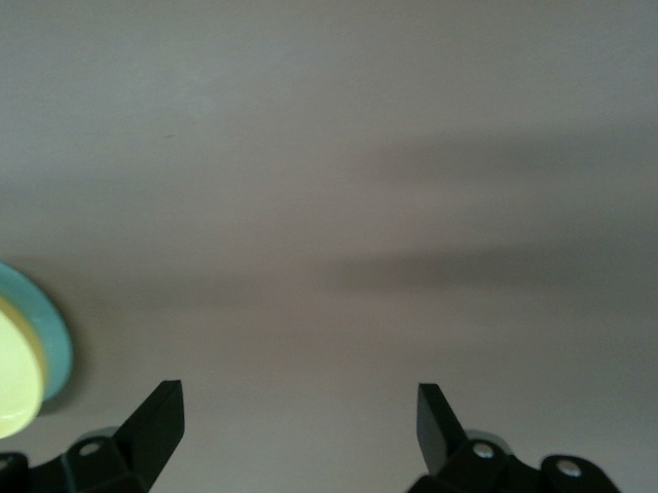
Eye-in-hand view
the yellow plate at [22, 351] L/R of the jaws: Left.
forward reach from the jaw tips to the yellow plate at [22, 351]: 19.5 centimeters.
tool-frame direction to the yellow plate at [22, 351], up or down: Down.
